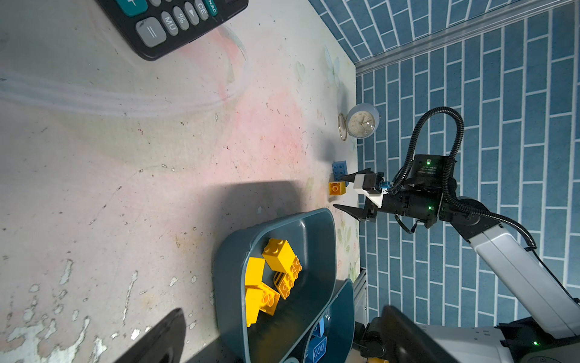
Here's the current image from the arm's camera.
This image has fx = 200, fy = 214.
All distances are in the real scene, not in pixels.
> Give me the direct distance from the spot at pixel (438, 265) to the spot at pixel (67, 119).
~91.8 centimeters
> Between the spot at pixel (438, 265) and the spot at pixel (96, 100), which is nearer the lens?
The spot at pixel (96, 100)
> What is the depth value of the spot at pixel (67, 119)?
~15.0 centimeters
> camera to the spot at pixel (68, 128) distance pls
~15.0 centimeters
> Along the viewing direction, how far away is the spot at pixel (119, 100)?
~17.4 centimeters
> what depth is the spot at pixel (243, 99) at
~28.8 centimeters
